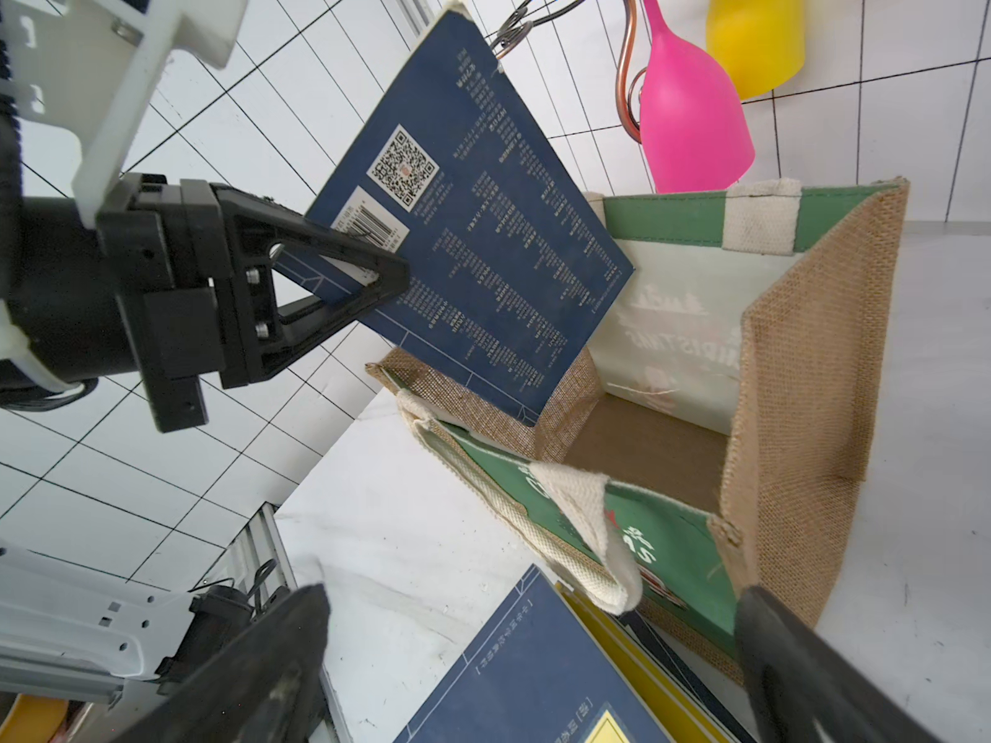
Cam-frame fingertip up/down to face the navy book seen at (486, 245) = Up.
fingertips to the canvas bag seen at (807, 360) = 0.183 m.
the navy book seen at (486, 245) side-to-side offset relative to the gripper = Left by 0.025 m.
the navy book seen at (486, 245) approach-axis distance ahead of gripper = 0.168 m.
